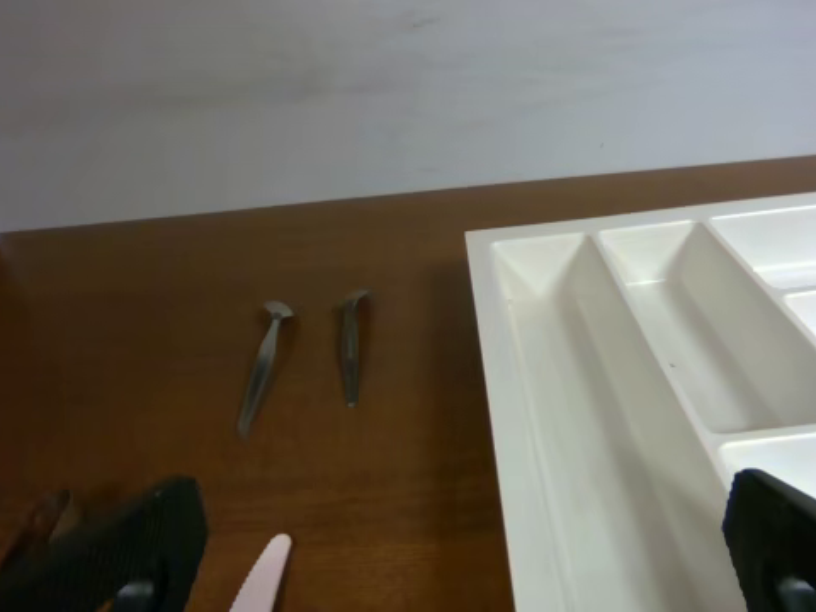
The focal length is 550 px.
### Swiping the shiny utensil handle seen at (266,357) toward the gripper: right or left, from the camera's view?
right

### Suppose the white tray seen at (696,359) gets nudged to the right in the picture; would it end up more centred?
no

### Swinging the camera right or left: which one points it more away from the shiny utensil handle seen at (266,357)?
right

